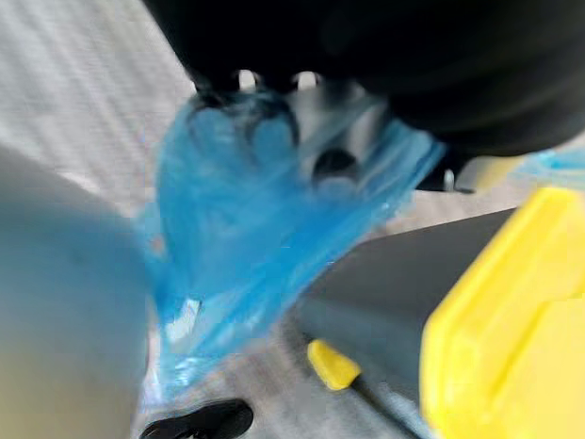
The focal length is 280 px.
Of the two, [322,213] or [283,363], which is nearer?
[322,213]

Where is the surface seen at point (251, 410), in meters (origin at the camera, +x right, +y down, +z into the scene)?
(-0.079, 0.377, 0.560)

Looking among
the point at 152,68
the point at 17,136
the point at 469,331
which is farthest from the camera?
the point at 152,68

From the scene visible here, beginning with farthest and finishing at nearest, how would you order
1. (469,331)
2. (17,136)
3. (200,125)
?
(17,136) → (469,331) → (200,125)

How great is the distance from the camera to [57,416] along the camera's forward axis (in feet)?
0.308

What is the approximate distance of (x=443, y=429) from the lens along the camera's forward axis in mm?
238

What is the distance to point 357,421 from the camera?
25.15 inches

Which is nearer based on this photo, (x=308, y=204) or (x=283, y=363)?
(x=308, y=204)

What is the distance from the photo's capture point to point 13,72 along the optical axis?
1.622 ft

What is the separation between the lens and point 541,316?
0.856 feet

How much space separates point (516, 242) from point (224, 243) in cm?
33.1

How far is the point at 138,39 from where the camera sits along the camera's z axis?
0.578 metres

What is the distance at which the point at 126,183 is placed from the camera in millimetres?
535

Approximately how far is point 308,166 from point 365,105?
0.022 m

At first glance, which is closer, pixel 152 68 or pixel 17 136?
pixel 17 136

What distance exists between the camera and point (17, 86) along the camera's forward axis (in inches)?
19.44

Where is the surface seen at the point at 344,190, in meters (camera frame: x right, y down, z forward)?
(0.017, -0.009, 0.092)

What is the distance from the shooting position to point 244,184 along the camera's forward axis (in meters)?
0.084

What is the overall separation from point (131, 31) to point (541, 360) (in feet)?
2.633

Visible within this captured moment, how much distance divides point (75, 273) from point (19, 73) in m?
0.595

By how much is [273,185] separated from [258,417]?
24.76 inches

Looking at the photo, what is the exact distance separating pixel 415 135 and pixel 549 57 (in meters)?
0.035

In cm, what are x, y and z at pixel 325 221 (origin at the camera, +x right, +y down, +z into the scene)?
(1.1, 0.1, 9.3)
